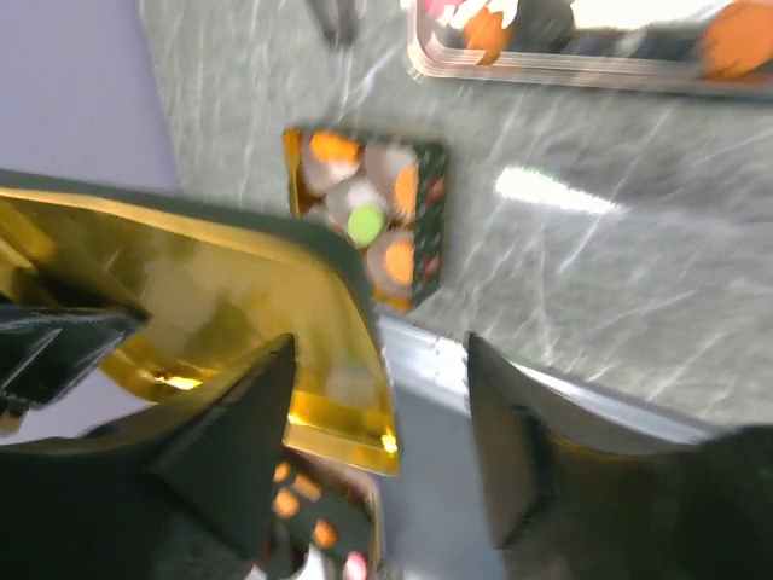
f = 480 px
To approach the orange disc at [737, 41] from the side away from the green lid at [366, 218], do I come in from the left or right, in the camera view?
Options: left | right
right
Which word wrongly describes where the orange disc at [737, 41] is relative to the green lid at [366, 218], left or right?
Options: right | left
left
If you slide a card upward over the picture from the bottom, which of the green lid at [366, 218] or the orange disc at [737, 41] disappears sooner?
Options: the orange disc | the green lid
the green lid
